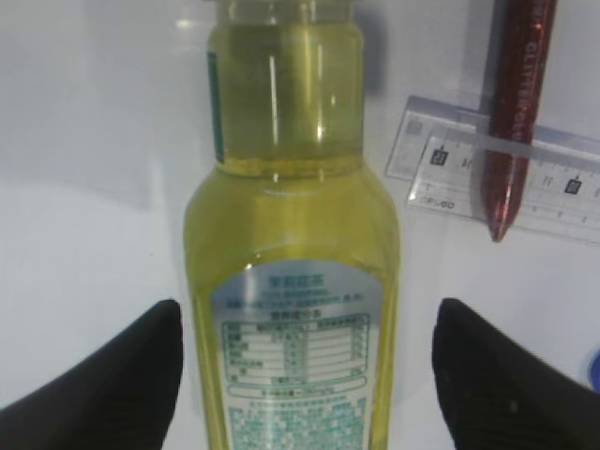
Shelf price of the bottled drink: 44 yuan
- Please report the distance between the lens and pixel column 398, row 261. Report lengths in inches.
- 7.2 inches.
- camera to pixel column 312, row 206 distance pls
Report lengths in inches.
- 4.4 inches.
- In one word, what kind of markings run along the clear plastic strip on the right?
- Numbers
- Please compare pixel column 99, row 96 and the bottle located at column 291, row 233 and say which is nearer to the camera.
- The bottle located at column 291, row 233.
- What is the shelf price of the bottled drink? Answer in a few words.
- 44 yuan
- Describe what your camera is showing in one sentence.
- A bottle of yellowish liquid with a printed label is on a pale surface between two dark gripper fingers, with a dark red pen across a clear ruler to its right.
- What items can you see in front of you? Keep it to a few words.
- A bottle, a ruler and a red pen
